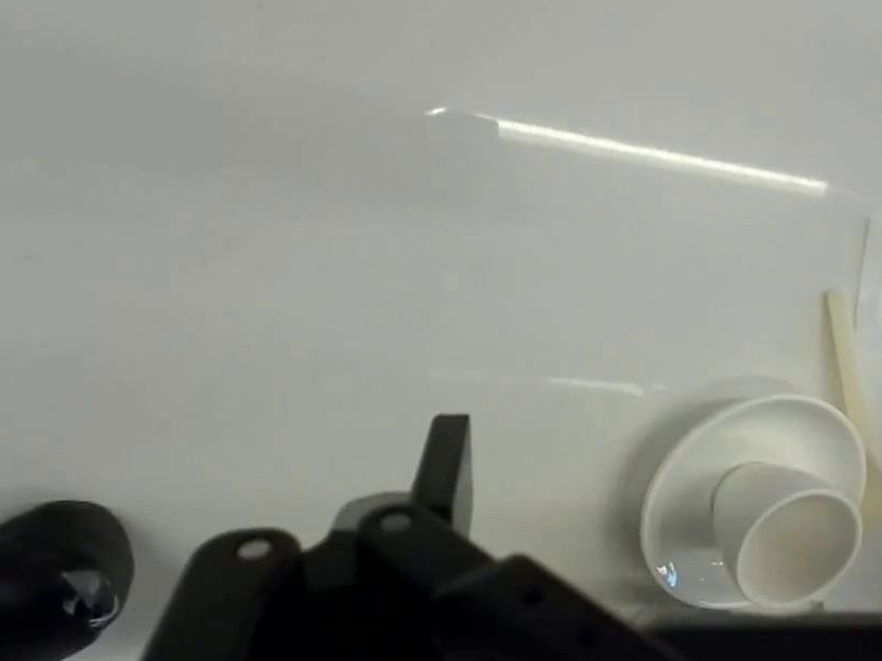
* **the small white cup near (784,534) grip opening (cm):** 6.6
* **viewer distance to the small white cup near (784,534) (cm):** 34.5
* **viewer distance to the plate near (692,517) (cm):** 38.4
